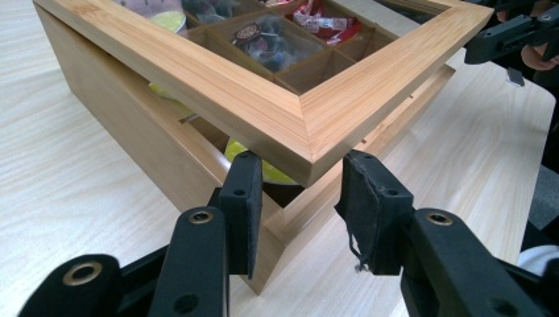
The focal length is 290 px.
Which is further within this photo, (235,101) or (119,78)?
(119,78)

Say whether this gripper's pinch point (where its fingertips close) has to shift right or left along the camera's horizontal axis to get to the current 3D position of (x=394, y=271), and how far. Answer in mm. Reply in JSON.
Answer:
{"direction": "right", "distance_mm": 22}

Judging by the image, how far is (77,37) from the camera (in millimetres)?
173

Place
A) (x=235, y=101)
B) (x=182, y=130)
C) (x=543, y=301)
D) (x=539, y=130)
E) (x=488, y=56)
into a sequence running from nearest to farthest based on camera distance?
(x=543, y=301) → (x=235, y=101) → (x=182, y=130) → (x=488, y=56) → (x=539, y=130)

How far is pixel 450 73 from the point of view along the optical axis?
23.6cm

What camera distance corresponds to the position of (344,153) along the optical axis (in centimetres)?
9.5

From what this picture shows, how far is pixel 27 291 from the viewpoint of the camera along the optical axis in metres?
0.149

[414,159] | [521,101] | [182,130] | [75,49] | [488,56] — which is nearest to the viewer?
[182,130]

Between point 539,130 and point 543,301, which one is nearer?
point 543,301

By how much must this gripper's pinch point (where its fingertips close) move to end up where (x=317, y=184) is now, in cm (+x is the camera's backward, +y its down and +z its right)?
(-2.1, 0.5, 0.8)

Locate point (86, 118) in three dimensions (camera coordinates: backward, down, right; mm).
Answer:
(-227, -32, -154)

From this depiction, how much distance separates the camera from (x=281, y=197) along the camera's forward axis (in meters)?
0.134

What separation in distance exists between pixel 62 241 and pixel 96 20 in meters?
0.125

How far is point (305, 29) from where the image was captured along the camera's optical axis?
23.4 cm

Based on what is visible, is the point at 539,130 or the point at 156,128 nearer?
the point at 156,128

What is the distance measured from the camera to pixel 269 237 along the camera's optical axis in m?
0.119

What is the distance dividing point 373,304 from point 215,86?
163mm

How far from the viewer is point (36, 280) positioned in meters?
0.152

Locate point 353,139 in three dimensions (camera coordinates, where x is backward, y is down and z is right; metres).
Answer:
(-0.096, -0.006, 0.025)

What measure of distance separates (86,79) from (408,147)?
275 millimetres

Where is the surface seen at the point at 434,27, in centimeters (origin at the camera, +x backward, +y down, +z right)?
(-19.4, -9.0, 10.6)

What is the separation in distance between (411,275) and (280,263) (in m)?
0.080

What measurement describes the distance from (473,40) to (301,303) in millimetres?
218

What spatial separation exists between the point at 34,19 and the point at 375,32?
1.134 ft

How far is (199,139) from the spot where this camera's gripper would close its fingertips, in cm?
5.7

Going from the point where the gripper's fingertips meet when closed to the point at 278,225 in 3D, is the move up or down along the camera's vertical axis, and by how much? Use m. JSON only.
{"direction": "down", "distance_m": 0.020}

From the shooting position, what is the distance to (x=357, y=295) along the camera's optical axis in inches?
7.12
